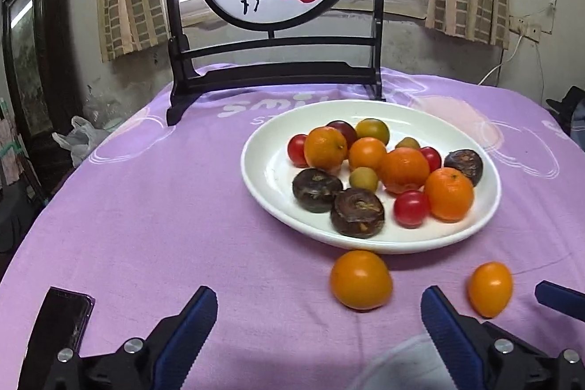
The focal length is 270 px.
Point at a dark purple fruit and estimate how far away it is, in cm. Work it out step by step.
Location: (358, 209)
Endpoints: (332, 208), (384, 217)
Size in pixels = √((384 - 332)² + (217 - 208)²) = 53 px
Real size ≈ 3.9 cm
Depth = focal length · real size / size in pixels = 270 · 3.9 / 53 = 19.9 cm
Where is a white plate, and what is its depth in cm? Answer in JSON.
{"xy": [269, 171], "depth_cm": 26.6}
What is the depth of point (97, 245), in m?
0.20
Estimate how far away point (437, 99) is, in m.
0.41
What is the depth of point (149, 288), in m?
0.18
